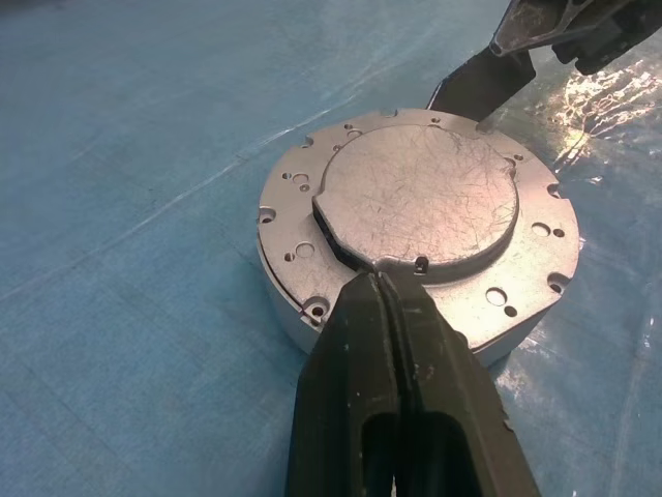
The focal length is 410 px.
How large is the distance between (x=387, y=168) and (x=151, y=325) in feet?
0.304

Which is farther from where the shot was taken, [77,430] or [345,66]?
[345,66]

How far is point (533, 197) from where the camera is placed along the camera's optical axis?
12.5 centimetres

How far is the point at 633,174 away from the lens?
0.645ft

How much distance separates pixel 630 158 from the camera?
0.204 metres

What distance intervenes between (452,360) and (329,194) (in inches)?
2.70

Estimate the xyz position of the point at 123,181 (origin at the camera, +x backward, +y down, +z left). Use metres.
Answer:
(-0.179, -0.032, 0.093)

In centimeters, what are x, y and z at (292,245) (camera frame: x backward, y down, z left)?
(-11.7, -0.2, 1.2)

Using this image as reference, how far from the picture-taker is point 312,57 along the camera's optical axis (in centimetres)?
26.1

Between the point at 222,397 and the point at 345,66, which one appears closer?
the point at 222,397

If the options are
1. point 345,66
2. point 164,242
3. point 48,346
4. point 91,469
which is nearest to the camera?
point 91,469

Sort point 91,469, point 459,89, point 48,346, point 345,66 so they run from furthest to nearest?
point 345,66
point 459,89
point 48,346
point 91,469

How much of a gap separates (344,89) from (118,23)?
0.181m

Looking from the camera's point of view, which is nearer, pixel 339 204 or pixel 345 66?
pixel 339 204

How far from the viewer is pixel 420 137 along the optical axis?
0.134 m

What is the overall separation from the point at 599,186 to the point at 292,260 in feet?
0.523

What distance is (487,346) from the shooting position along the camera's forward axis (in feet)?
0.327

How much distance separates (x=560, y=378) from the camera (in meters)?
0.129

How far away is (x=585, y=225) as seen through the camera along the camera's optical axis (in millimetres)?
173

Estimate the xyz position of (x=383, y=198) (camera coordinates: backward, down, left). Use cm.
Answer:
(-11.8, -1.6, -1.5)

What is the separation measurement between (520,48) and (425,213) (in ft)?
0.277

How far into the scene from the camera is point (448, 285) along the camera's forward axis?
0.109 metres

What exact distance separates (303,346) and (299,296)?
20 mm
